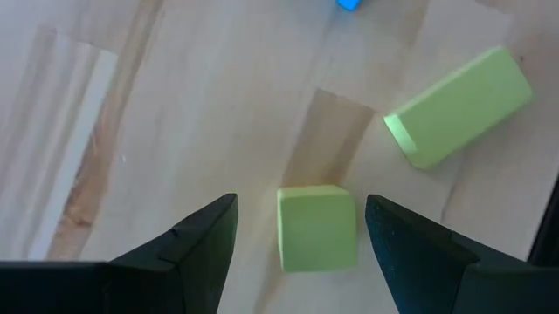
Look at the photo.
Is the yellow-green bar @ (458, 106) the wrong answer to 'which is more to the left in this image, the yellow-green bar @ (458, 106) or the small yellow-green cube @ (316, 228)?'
yes
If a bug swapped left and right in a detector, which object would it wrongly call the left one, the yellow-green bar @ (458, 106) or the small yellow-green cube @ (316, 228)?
the yellow-green bar
